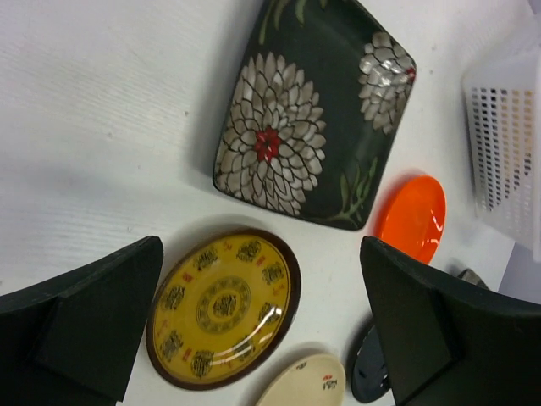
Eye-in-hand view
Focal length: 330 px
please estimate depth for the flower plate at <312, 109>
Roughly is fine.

293 mm, roughly.

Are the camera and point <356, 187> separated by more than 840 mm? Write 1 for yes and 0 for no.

0

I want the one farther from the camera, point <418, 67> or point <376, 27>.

That's point <418, 67>.

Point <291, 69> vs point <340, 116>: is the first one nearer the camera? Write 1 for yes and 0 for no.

1

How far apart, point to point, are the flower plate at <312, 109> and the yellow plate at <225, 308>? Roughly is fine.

Roughly 191 mm.

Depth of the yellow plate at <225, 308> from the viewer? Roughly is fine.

291 mm from the camera.

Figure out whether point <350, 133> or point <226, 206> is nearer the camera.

It's point <226, 206>.

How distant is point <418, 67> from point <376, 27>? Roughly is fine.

Looks like 119 mm.

